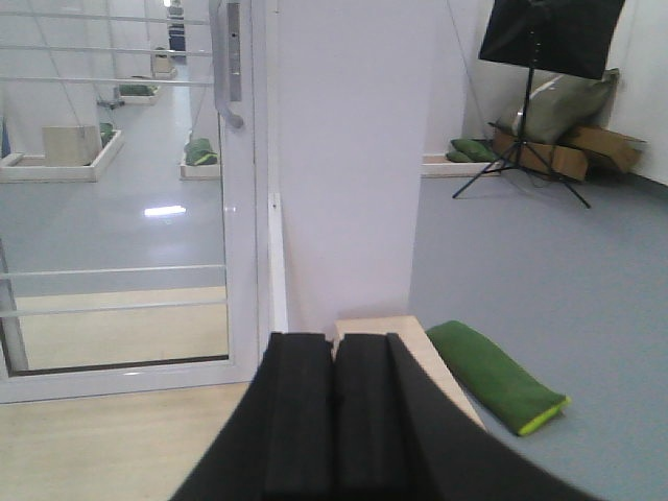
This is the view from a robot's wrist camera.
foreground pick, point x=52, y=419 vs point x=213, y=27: Point x=213, y=27.
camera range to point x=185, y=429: 1.3 meters.
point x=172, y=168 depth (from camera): 1.3 meters.
